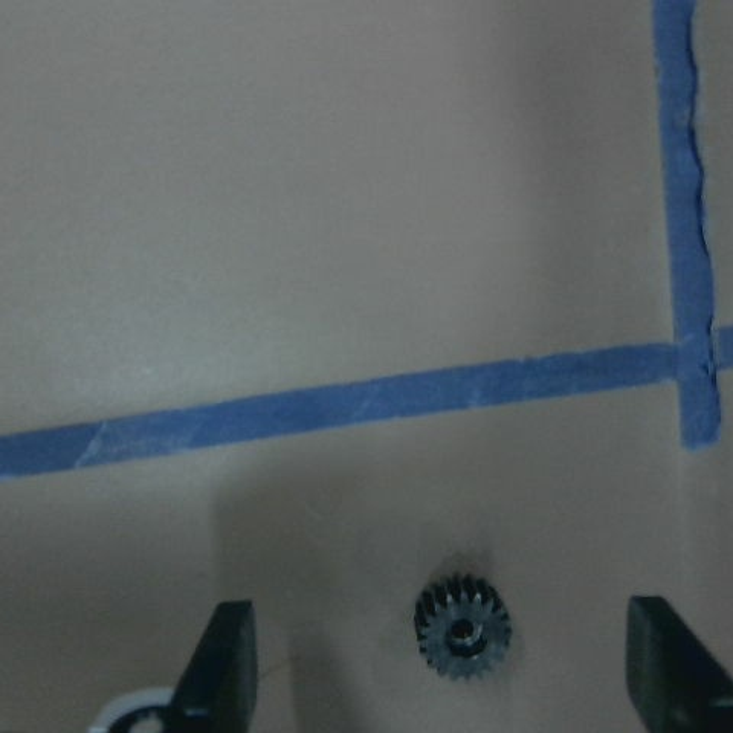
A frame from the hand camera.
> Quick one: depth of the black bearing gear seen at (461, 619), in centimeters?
16.5 centimeters
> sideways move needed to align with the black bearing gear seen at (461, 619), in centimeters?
right by 0.6 centimeters
